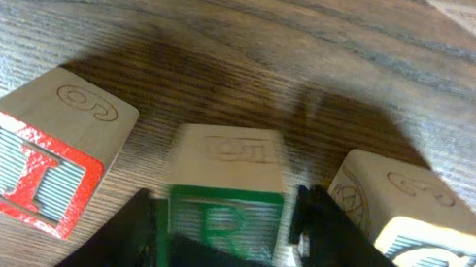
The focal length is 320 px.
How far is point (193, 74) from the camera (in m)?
0.10
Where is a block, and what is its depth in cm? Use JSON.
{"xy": [55, 127], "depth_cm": 7.5}
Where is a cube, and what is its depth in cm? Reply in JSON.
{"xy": [224, 178], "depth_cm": 7.7}
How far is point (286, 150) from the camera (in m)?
0.10
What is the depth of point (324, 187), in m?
0.11
